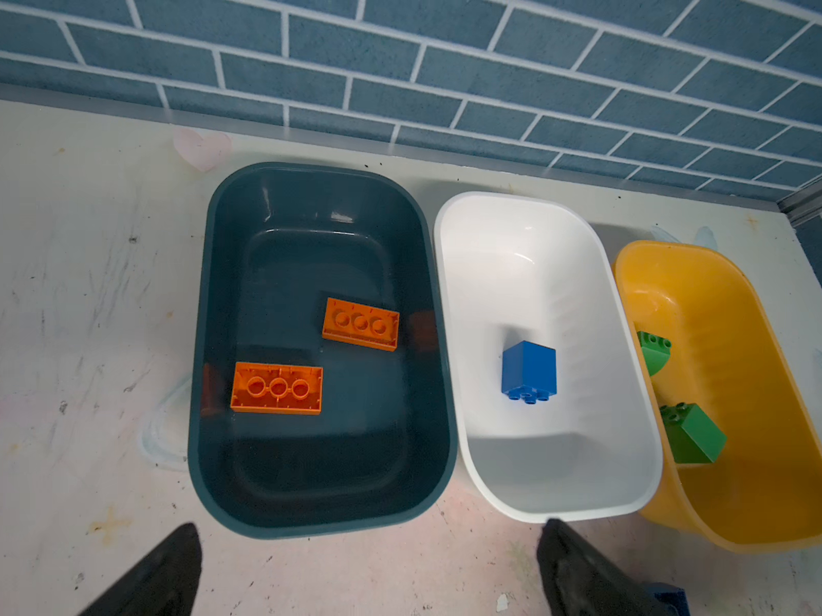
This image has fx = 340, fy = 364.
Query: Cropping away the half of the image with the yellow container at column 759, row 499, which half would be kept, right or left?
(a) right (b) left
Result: (b)
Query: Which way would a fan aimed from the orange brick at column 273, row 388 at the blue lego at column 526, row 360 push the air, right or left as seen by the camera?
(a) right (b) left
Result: (a)
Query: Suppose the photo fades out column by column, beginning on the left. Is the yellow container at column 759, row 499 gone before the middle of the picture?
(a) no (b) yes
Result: (a)
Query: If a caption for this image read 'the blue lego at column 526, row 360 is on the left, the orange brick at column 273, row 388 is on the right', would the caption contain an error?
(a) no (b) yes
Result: (b)
